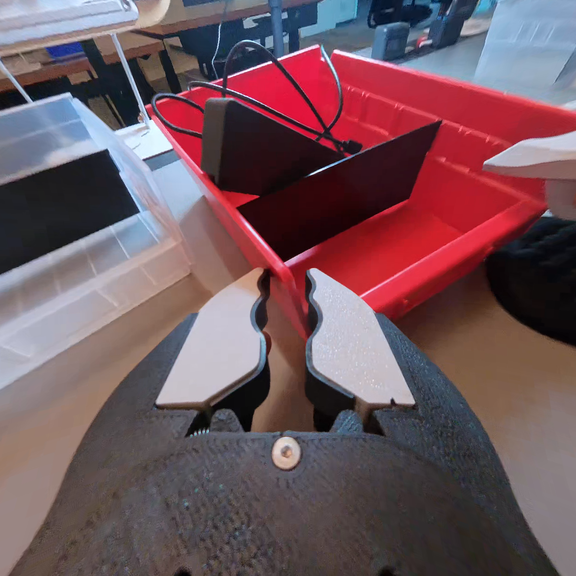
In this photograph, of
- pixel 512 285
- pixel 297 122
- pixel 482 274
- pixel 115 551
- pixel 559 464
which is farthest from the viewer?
pixel 297 122

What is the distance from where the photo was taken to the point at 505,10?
0.411m

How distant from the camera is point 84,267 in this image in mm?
263

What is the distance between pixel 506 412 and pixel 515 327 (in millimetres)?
67

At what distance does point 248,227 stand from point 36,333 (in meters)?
0.175

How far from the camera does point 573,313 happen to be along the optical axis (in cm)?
16.3

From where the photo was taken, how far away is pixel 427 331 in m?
0.185

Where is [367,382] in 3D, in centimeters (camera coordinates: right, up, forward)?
(2.2, -2.7, 6.9)

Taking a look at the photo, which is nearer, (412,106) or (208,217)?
(412,106)

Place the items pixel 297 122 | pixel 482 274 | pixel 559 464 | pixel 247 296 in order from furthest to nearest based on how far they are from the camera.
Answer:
pixel 297 122, pixel 482 274, pixel 559 464, pixel 247 296

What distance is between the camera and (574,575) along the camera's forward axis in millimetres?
110

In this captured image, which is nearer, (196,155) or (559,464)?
(559,464)

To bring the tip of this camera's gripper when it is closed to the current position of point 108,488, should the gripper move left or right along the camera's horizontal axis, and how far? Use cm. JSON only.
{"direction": "left", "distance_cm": 3.5}

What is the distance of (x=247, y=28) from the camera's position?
5.205 feet

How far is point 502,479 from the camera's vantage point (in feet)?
0.163

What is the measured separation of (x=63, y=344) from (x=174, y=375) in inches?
7.80

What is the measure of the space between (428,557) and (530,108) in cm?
24.5

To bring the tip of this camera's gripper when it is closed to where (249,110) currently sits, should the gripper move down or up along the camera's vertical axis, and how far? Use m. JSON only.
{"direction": "up", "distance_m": 0.090}

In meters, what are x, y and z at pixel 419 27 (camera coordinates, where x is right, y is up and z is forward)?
(1.755, 3.472, 3.224)

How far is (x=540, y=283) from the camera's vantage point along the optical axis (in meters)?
0.180

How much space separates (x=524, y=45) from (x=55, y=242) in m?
0.781

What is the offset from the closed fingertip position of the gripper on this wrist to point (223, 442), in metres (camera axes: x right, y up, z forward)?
(-0.013, -0.042, -0.093)

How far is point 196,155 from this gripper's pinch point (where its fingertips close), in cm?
21.8

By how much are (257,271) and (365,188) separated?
5.71 inches

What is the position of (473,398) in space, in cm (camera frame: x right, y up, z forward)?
(12.0, -7.1, 15.6)

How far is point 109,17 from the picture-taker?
30.9 cm

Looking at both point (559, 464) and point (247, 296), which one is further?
point (559, 464)
